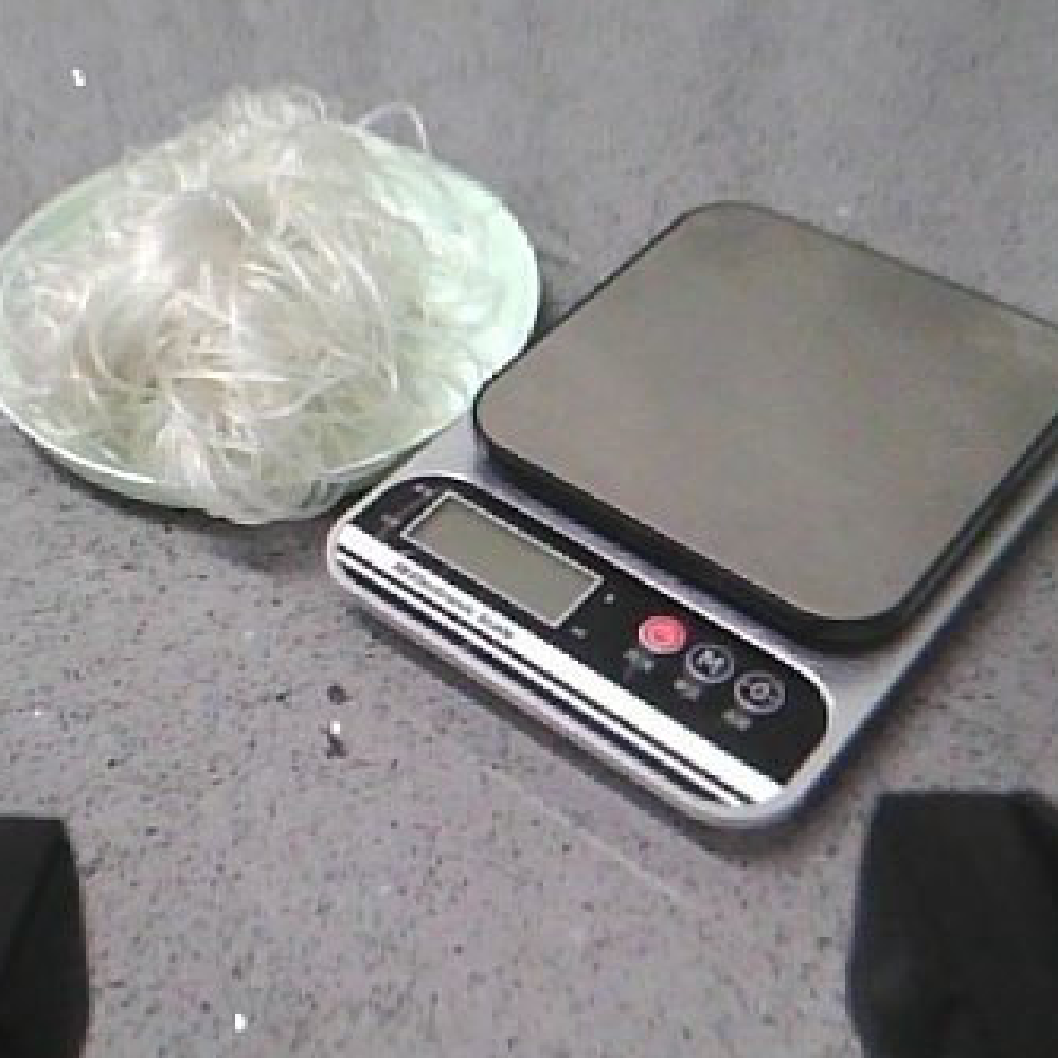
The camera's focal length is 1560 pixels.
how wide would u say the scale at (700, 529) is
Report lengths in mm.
The scale at (700, 529): about 141 mm.
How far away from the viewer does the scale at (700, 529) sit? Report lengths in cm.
Roughly 41.0 cm from the viewpoint.
